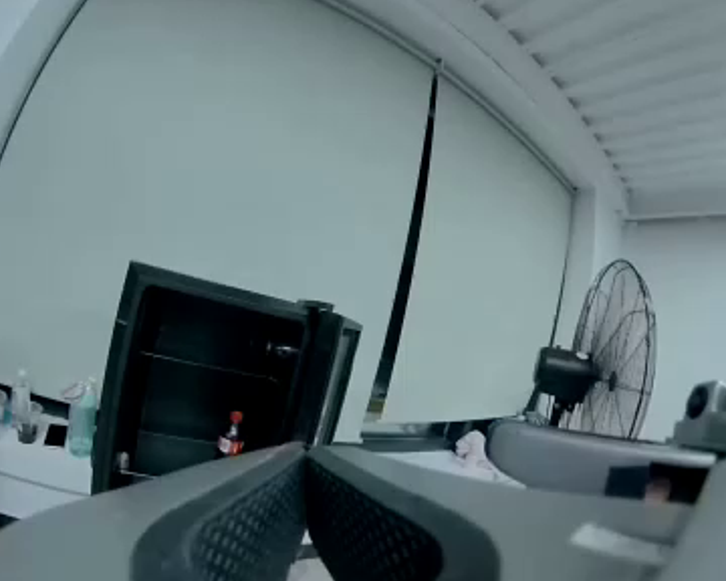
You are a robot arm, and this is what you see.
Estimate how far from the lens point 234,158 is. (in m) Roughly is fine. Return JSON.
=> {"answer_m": 1.05}
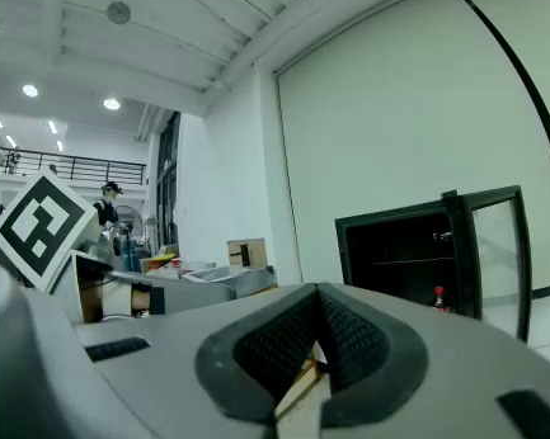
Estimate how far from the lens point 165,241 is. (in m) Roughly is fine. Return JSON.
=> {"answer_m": 4.94}
